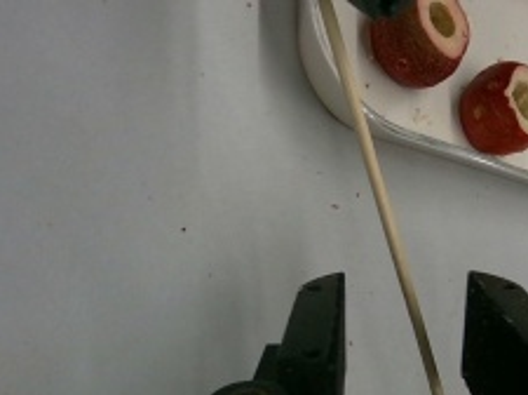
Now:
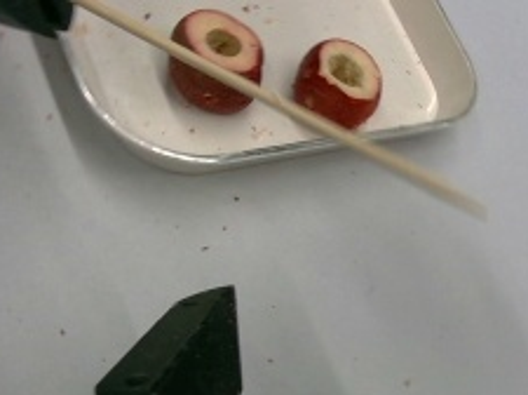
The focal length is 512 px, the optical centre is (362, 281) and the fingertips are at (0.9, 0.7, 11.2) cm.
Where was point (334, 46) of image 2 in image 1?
[525, 73]
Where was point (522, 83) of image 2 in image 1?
out of view
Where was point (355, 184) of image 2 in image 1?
[475, 207]
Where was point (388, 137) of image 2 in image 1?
out of view
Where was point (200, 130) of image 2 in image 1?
[373, 89]
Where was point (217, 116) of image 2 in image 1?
[393, 83]
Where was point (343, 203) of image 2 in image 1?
[460, 220]
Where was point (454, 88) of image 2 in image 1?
out of view
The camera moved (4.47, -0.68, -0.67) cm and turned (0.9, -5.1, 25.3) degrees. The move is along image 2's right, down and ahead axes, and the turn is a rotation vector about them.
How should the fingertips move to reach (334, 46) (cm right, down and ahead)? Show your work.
Same point in image 1: (525, 73)
Lens distortion: small
With the camera's turn undone = (525, 73) rotated by (-0.9, 5.1, -25.3) degrees = (468, 17)
Shift in x = 468 - 334 = 134 px
Pixels from centre = 468 - 362 = 106 px
Depth = (focal length × move right - pixels from centre × move ahead) / shift = (512 × 4.47 - 106 × (-0.67)) / 134 = (2288.64 - (-71.02)) / 134 = 2359.66 / 134 = 17.6 cm
Right of the camera = (x - centre x) × depth / focal length = (334 - 362) × 17.6 / 512 = -1.0 cm
Down from the camera = (y - centre y) × depth / focal length = (46 - 281) × 17.6 / 512 = -8.1 cm
Offset = (right, down, depth) - fingertips = (-1.0, -8.1, 17.6) - (0.9, 0.7, 11.2) = (-1.9, -8.8, 6.4) cm
Would the fingertips close on that exact spot? no
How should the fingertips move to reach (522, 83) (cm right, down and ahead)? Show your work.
Same point in image 1: out of view, so can't triangulate
Estimated depth ≈ 26.0 cm
Right of the camera = (x - centre x) × depth / focal length = (522 - 362) × 26.0 / 512 = 8.1 cm
Down from the camera = (y - centre y) × depth / focal length = (83 - 281) × 26.0 / 512 = -10.1 cm
Offset = (right, down, depth) - fingertips = (8.1, -10.1, 26.0) - (0.9, 0.7, 11.2) = (7.2, -10.8, 14.8) cm
Would the fingertips close on that exact spot? no
